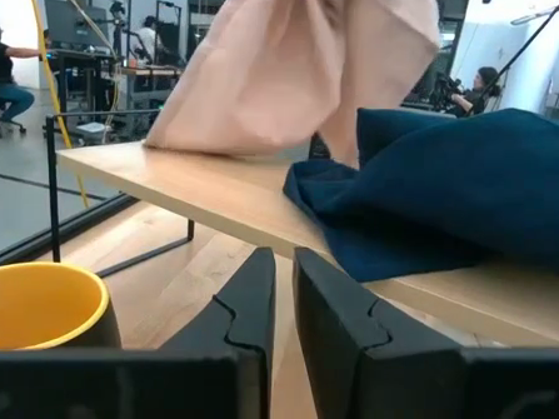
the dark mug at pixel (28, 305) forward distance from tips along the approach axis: 115 mm.
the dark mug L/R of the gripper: Left.
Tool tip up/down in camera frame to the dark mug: Down.
